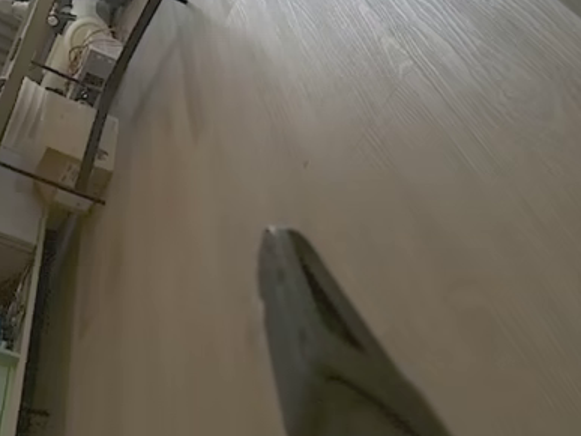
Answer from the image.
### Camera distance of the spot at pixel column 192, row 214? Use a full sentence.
The depth at the spot at pixel column 192, row 214 is 1.69 metres.

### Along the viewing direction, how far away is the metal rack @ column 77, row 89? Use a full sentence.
The metal rack @ column 77, row 89 sits 2.80 metres from the camera.

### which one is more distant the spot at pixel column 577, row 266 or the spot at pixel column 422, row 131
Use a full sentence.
Between the spot at pixel column 577, row 266 and the spot at pixel column 422, row 131, the one lying at greater depth is the spot at pixel column 422, row 131.

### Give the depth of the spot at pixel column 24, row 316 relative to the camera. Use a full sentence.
Seen from the camera, the spot at pixel column 24, row 316 lies at a depth of 2.19 metres.

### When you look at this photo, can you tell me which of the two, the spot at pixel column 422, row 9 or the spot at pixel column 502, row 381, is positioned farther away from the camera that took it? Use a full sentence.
Of the spot at pixel column 422, row 9 and the spot at pixel column 502, row 381, the more distant from the viewpoint is the spot at pixel column 422, row 9.

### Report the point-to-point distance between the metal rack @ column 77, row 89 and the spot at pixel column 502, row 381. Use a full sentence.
Measured point to point, the metal rack @ column 77, row 89 and the spot at pixel column 502, row 381 are 2.35 metres apart.

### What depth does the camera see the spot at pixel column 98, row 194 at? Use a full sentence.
The z-distance from the camera to the spot at pixel column 98, row 194 is 2.55 metres.

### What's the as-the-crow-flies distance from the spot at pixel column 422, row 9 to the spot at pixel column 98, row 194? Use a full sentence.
The 3D distance between the spot at pixel column 422, row 9 and the spot at pixel column 98, row 194 comes to 1.69 metres.

